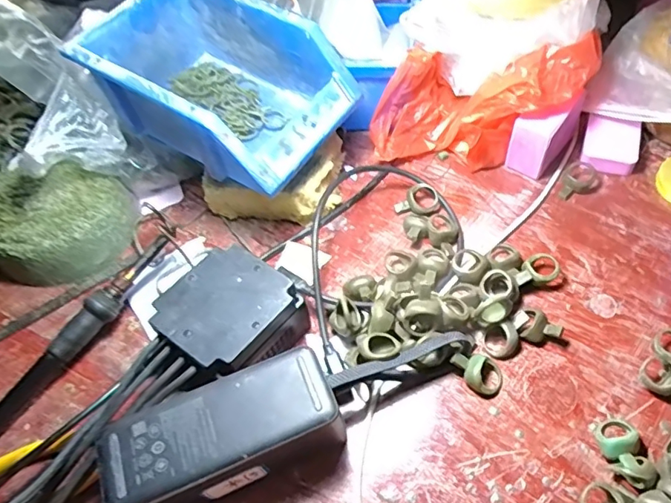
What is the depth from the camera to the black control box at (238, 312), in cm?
35.7
